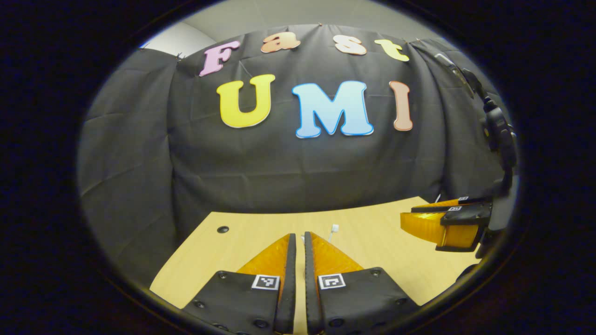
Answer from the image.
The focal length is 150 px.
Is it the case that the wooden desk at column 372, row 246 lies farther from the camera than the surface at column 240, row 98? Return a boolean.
false
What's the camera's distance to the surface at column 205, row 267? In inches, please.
13.2 inches
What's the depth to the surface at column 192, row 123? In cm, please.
69.3 centimeters
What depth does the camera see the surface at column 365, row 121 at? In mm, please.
670 millimeters
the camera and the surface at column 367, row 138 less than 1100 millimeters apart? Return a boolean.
true
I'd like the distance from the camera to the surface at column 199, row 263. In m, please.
0.346 meters
